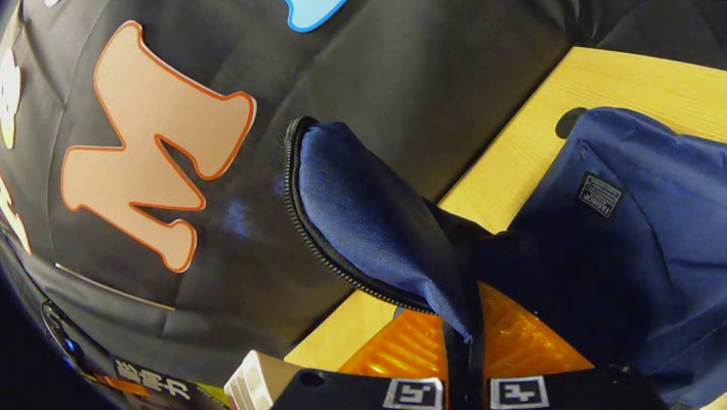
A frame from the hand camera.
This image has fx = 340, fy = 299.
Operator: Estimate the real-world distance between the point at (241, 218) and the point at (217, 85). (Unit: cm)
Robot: 22.3 centimetres
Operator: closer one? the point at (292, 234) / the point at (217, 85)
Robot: The point at (217, 85)
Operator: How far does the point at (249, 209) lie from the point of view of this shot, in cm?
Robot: 48.7 centimetres
